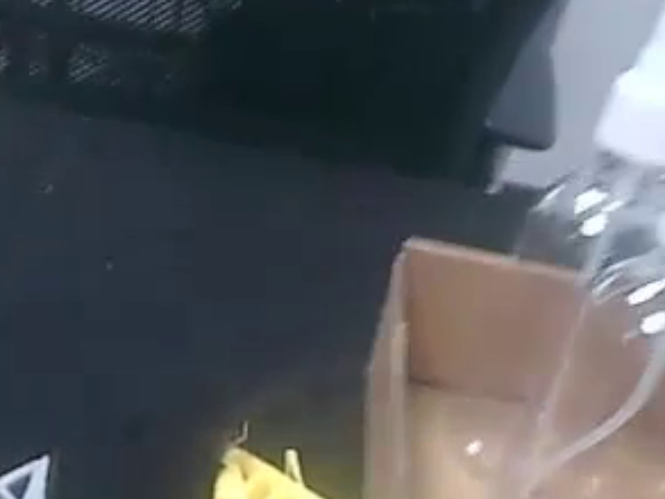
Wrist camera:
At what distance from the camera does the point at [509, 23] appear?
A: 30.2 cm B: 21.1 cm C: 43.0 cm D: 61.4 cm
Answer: D
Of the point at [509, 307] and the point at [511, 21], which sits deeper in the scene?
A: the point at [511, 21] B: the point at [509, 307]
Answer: A
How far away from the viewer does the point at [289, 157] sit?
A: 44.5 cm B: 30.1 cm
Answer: A
